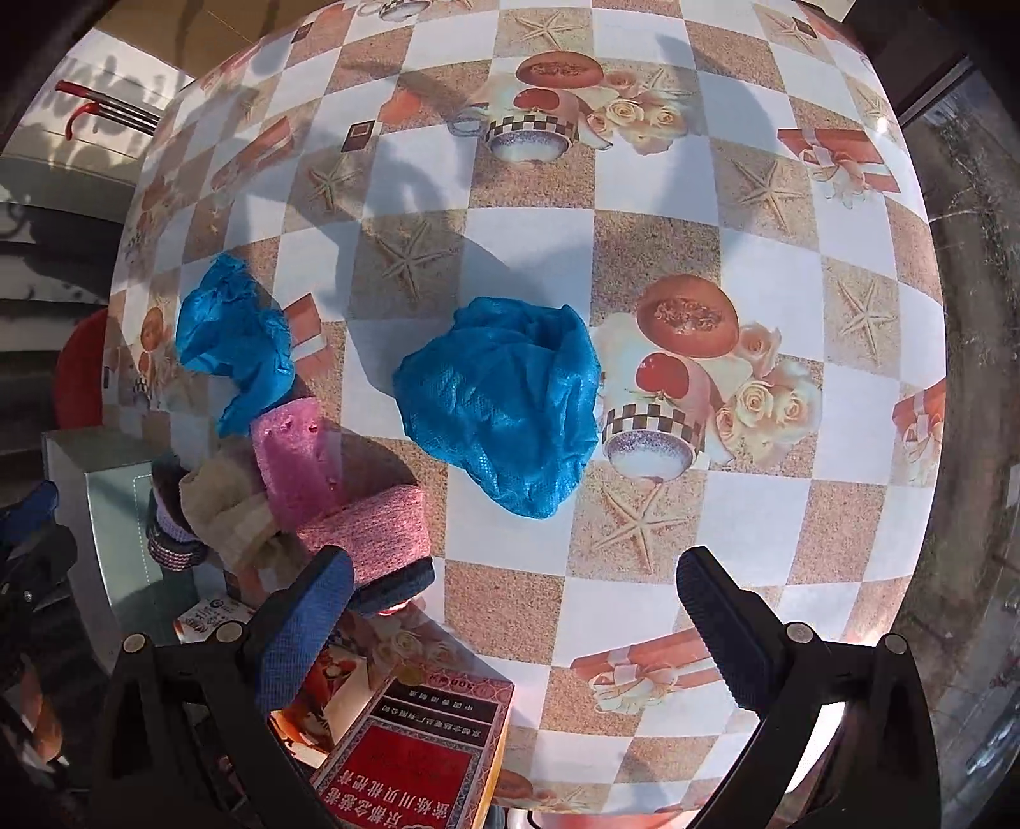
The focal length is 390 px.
Distance from camera: which is greater, the red carton seen at [421, 753] or the pink sponge seen at [300, 460]?
(A) the red carton
(B) the pink sponge
Answer: (B)
Distance from camera: which is greater, the longer blue cover seen at [236, 345] or the crumpled blue cover seen at [504, 396]?
(A) the longer blue cover
(B) the crumpled blue cover
Answer: (A)
What's the range from the camera to the beige cloth seen at [224, 511]?
(A) 0.42 meters
(B) 0.28 meters
(C) 0.18 meters
Answer: (C)
Not the pixel distance, the real one: how far is the red carton seen at [421, 753] from the pink sponge seen at [300, 460]?
(A) 0.17 meters
(B) 0.50 meters
(C) 0.24 meters
(D) 0.35 meters
Answer: (A)
Measure the crumpled blue cover seen at [504, 396] to the longer blue cover seen at [236, 345], straight line.
(A) 0.24 meters
(B) 0.17 meters
Answer: (B)
